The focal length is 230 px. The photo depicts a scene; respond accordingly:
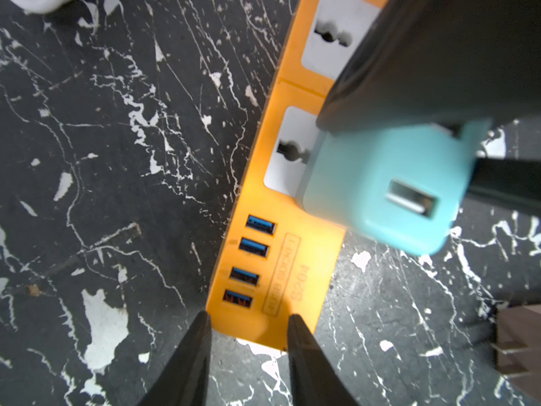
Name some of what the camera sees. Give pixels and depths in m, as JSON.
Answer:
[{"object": "teal plug", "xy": [372, 189], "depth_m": 0.052}, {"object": "orange power strip", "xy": [281, 267], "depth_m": 0.095}]

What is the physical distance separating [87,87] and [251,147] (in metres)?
0.09

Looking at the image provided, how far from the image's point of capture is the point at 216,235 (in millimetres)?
118

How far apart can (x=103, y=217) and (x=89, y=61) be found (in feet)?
0.23

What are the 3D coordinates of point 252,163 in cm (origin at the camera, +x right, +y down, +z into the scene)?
(-0.8, -1.5, 9.1)

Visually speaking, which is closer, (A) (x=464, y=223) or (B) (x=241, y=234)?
(B) (x=241, y=234)

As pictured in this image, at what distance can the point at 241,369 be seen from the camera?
4.91 inches

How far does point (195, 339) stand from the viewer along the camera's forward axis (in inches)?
2.94

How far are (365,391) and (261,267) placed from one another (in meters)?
0.11

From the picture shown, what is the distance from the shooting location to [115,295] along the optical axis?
0.11 m

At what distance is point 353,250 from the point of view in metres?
0.13

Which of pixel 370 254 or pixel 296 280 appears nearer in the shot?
pixel 296 280

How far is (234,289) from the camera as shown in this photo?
0.304 feet

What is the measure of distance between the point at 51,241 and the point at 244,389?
124mm

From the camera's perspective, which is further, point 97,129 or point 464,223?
point 464,223

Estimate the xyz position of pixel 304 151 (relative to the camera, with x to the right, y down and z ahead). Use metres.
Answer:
(0.013, -0.020, 0.093)

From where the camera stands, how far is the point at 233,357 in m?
0.12

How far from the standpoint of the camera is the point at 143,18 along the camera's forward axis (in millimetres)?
106
